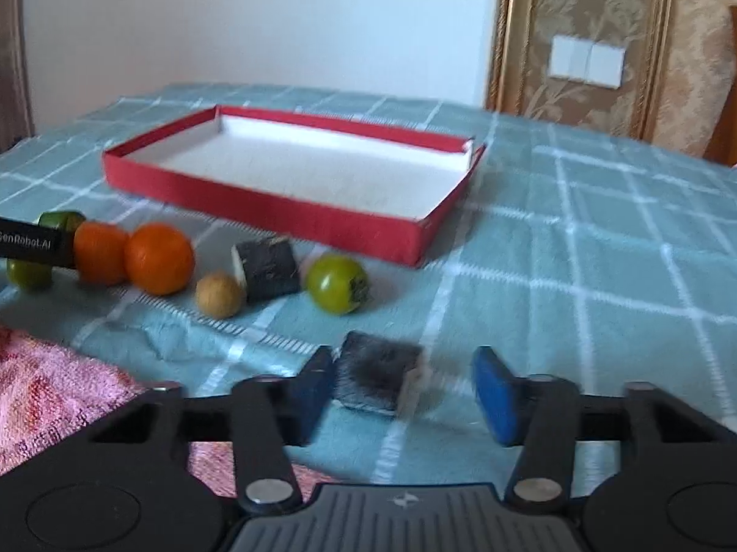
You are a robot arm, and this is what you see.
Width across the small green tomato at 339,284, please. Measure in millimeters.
35 millimeters
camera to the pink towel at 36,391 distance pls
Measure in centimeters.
14.2 centimeters
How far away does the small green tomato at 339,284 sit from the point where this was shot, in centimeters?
23.9 centimeters
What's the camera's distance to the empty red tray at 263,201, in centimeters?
30.3 centimeters
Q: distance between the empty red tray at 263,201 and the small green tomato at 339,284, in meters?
0.103 meters
